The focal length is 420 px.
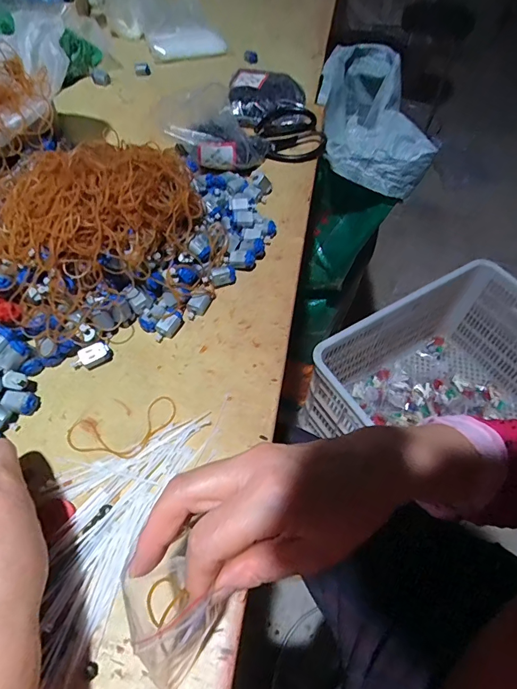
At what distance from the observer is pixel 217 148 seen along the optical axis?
0.535 metres

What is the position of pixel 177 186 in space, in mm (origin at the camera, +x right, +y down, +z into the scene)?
(-80, -158, 415)

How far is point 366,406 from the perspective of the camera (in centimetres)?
115.5

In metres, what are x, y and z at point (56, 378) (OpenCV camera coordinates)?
(-0.192, 0.032, 0.396)

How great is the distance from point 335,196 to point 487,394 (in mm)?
830

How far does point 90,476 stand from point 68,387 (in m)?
0.092

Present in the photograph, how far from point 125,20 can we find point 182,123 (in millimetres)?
522

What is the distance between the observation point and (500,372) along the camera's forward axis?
1.192 metres

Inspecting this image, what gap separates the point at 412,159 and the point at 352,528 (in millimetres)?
549

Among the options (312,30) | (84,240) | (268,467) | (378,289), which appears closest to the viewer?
(268,467)

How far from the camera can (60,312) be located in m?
0.393

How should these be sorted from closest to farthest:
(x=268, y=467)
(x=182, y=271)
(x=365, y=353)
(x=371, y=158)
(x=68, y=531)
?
(x=268, y=467), (x=68, y=531), (x=182, y=271), (x=371, y=158), (x=365, y=353)

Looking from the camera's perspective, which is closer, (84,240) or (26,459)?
(26,459)

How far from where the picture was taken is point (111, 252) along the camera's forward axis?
0.397 metres

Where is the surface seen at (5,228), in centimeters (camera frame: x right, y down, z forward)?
(-23.6, -10.8, 38.7)

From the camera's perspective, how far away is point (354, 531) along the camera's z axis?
0.217 meters

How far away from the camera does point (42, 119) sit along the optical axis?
0.467 m

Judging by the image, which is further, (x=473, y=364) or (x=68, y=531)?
(x=473, y=364)

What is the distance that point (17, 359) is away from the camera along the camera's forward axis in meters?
0.377

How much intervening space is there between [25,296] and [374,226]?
0.551 meters

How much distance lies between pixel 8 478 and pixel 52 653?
11.8 cm

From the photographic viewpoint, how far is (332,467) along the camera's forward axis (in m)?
0.220

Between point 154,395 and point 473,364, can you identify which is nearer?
point 154,395
